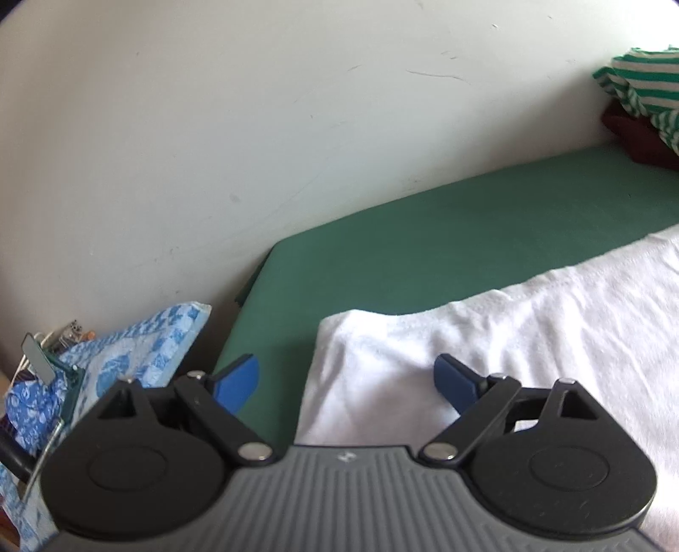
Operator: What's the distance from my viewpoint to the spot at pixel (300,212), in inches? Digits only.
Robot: 15.2
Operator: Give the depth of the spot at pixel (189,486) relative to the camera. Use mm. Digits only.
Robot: 46
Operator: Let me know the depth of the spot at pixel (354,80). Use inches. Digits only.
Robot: 11.6
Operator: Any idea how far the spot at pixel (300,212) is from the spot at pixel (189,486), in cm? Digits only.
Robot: 36.3
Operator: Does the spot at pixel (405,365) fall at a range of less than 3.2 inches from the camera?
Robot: Nope.
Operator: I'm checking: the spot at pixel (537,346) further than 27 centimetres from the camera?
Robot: Nope.
